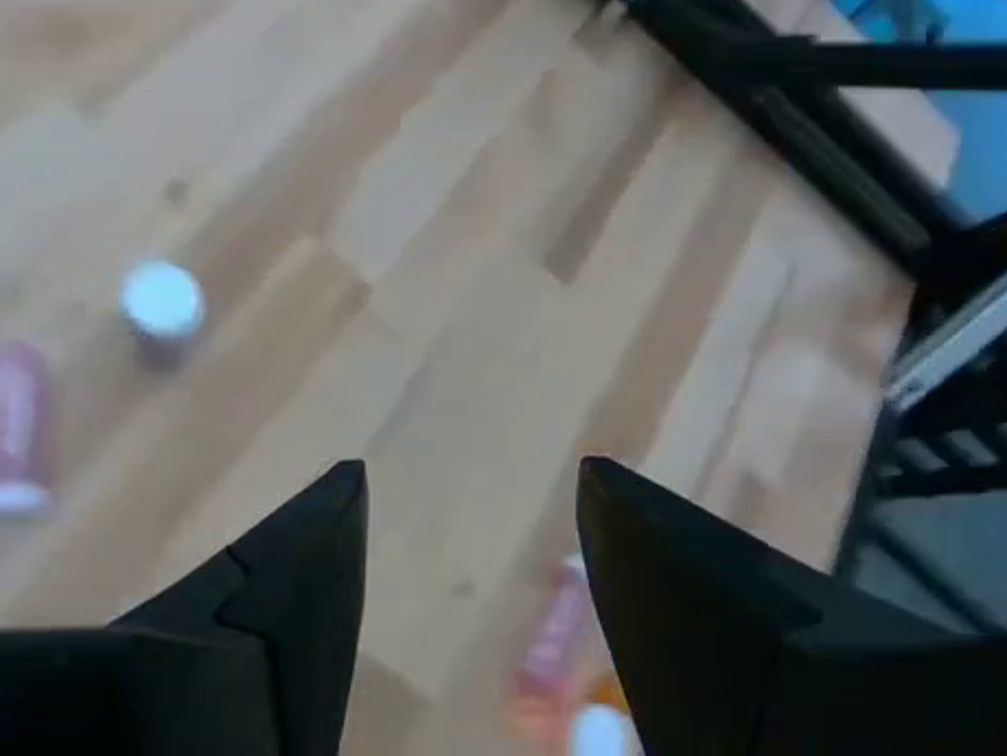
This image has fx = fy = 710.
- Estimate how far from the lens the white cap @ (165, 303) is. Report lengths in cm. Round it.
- 26cm from the camera.
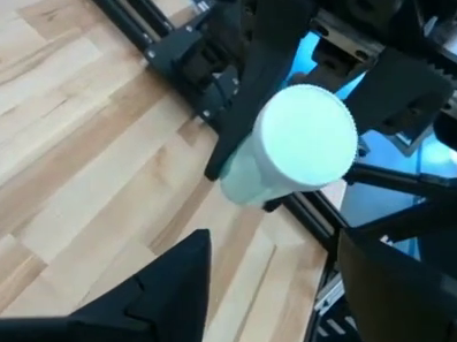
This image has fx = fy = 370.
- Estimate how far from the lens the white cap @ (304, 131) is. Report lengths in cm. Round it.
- 9cm from the camera.
